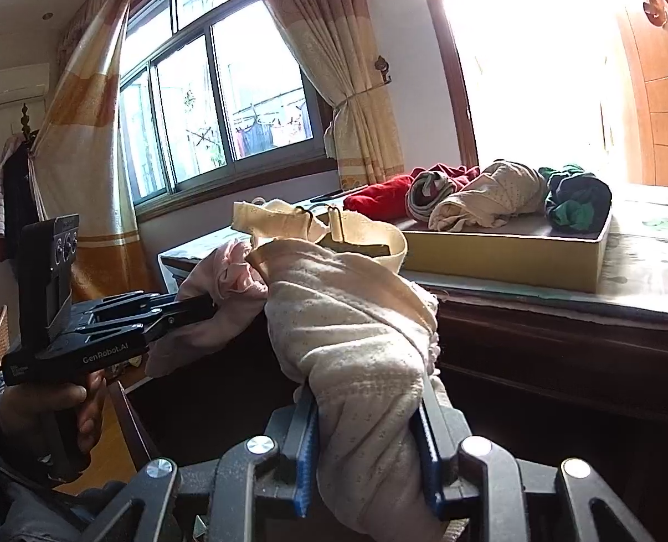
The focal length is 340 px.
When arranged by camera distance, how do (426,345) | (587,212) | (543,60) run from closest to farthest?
(426,345) → (587,212) → (543,60)

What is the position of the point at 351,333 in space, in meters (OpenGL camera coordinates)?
(0.005, -0.019, -0.105)

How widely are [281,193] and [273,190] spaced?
42 millimetres

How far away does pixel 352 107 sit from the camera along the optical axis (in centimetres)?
120.0

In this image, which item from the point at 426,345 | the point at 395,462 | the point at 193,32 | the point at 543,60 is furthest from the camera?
the point at 543,60

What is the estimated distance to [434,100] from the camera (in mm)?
1157

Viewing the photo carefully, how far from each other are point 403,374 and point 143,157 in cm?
238.6

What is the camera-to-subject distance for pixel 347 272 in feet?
0.411

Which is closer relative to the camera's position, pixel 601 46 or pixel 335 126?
pixel 335 126

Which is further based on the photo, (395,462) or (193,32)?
(193,32)

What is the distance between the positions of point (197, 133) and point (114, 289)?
1021 millimetres

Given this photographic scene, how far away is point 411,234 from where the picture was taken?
22.4 cm

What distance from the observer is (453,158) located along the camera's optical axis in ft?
4.011

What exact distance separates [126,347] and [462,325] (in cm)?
21.5

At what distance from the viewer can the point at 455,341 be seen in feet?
0.625

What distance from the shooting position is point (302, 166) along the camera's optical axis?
1397 mm

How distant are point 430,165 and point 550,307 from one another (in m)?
1.226

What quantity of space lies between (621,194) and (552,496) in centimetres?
52.3

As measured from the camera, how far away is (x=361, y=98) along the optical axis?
1.190 m

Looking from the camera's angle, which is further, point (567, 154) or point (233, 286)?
point (567, 154)

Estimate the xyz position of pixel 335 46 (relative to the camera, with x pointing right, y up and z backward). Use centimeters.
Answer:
(-1.5, 89.1, -113.0)

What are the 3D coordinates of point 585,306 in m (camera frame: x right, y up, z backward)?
(0.125, -0.016, -0.135)

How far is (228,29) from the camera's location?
4.634ft
